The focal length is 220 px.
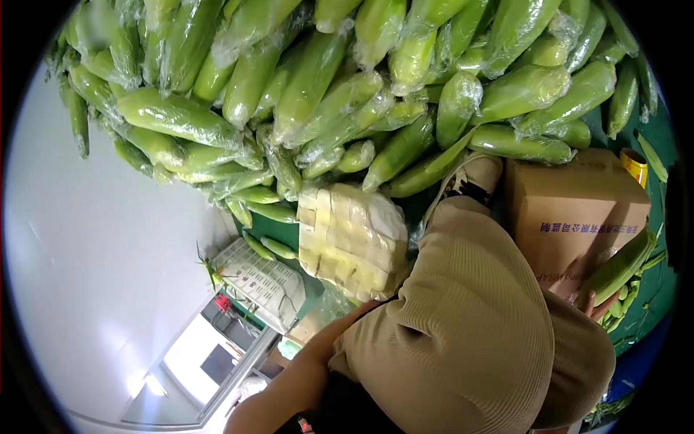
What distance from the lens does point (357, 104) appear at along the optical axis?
0.869 ft

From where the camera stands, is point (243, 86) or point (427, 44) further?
point (243, 86)

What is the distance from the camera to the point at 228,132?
285 mm

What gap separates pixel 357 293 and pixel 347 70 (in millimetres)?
511

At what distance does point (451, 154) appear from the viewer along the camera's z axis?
356 millimetres

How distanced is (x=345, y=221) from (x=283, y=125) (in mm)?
305

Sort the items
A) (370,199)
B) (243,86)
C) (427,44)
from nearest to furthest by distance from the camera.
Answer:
(427,44)
(243,86)
(370,199)

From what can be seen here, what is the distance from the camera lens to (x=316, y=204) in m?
0.559

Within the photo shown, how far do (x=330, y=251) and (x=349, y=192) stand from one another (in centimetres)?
18.3

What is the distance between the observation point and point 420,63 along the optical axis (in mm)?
212

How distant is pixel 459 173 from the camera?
15.87 inches

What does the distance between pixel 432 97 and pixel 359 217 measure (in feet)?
1.001

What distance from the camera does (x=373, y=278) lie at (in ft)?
1.748

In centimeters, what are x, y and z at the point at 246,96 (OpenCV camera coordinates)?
(-13.5, -16.7, 25.4)

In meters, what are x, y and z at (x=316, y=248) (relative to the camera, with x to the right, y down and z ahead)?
(-0.077, 0.087, 0.613)

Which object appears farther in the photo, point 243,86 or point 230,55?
point 243,86

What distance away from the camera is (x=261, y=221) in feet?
3.576

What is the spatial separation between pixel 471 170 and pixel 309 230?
0.433 m

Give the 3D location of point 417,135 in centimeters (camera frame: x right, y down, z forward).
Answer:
(13.2, -14.7, 36.9)

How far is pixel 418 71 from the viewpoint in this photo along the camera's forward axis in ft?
0.731

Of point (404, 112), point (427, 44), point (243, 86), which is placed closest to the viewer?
point (427, 44)

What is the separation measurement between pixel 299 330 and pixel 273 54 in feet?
3.018
